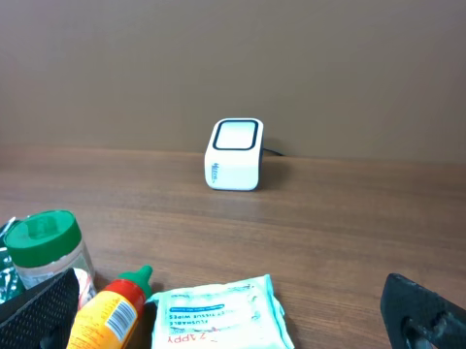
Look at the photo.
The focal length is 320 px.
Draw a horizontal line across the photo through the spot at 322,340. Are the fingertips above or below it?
Above
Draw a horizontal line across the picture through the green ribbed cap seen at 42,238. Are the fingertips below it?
Yes
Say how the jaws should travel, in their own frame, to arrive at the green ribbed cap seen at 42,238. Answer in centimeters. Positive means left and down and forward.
+18.0, +10.9, +17.1
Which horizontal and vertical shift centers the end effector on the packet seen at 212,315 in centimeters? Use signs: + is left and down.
+1.7, +15.6
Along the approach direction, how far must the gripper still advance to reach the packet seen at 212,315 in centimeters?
12.6
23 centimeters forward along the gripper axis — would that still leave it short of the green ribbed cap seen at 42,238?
No
